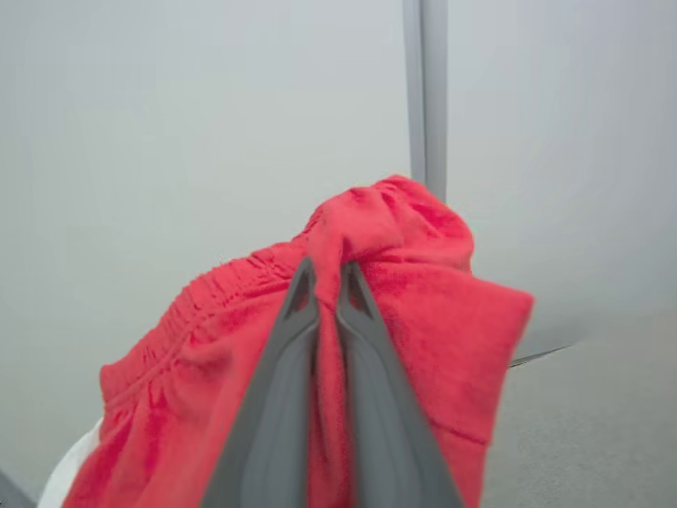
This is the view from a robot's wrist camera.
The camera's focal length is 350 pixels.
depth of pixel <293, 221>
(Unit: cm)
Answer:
About 59.9 centimetres
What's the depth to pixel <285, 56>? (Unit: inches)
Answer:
About 19.3 inches
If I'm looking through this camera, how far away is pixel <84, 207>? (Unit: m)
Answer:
About 0.517 metres
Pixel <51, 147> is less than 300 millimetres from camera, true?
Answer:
No
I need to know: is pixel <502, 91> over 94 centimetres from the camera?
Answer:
No
